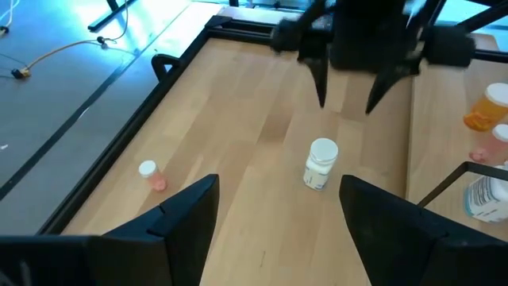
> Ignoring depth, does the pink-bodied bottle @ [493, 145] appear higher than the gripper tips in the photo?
Yes
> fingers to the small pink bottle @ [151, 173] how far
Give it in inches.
Roughly 12.9 inches
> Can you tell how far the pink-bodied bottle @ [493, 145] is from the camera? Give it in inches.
Roughly 14.2 inches
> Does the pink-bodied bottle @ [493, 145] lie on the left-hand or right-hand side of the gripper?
Right
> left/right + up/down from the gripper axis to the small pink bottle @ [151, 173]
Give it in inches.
6.7 inches left / 4.6 inches down
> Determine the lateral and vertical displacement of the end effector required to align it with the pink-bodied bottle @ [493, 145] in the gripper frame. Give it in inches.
12.8 inches right / 2.7 inches down
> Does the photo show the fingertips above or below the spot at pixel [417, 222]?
Above
